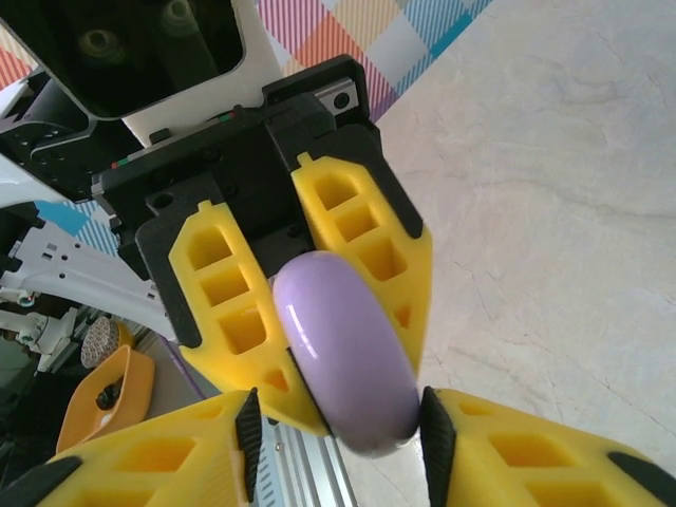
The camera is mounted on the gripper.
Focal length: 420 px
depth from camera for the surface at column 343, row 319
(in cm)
8.3 cm
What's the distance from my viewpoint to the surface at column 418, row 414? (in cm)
8.8 cm
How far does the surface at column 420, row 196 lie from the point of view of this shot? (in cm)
55.2 cm
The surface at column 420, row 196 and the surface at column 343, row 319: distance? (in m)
0.491 m
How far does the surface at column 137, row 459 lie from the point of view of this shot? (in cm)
6.8 cm
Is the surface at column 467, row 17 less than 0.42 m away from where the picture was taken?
No
